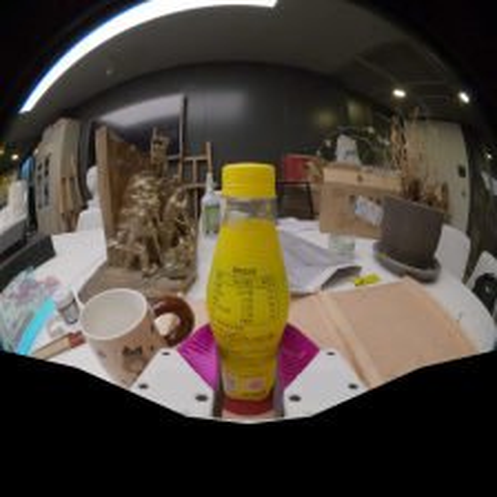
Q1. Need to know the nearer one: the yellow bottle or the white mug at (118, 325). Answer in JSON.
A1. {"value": "yellow bottle"}

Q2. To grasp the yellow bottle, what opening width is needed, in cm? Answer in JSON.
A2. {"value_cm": 4.5}

